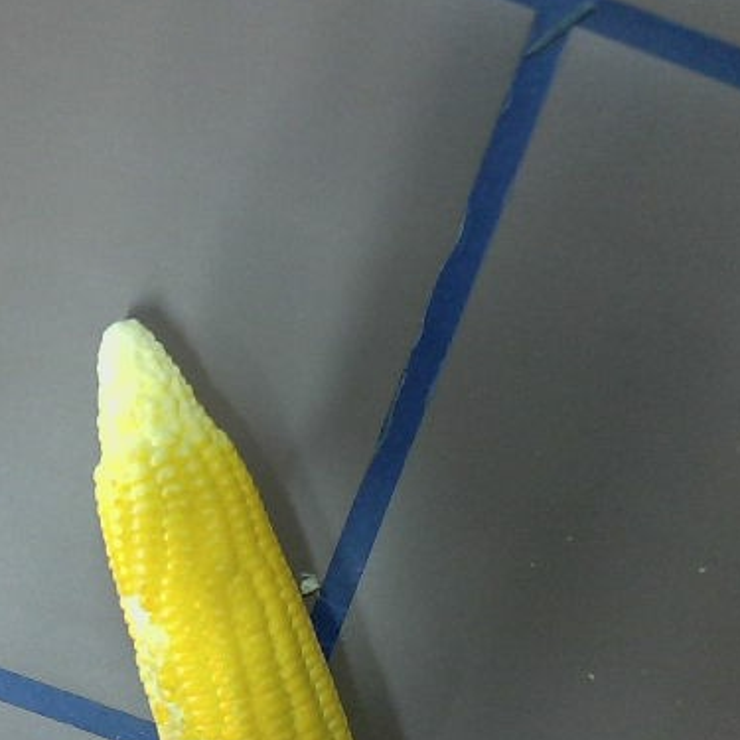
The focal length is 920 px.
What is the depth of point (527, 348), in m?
0.272
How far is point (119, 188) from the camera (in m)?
0.266
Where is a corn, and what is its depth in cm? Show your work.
Location: (239, 662)
Edge pixels: (138, 668), (306, 612)
Apparent span = √((306 − 138)² + (668 − 612)²) = 177 px
Actual span ≈ 4.8 cm
Distance = focal length × actual span / apparent span = 920 × 4.8 / 177 = 24.9 cm
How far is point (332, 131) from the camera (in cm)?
26.2
